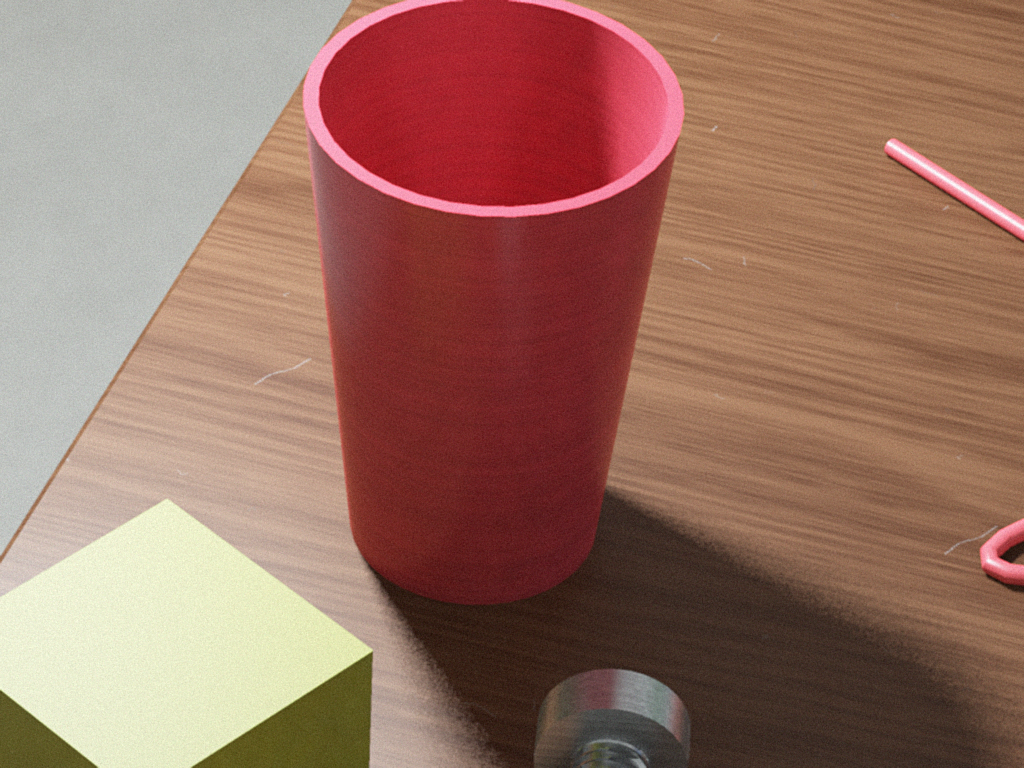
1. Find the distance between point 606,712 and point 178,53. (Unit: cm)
144 cm
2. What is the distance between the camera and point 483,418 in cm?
89 cm
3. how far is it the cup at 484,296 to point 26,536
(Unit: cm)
13 cm
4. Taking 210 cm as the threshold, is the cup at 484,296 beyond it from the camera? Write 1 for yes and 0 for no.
0
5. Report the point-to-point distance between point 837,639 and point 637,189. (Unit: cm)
12 cm
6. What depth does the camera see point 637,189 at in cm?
86 cm
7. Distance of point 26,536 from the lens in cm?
94 cm
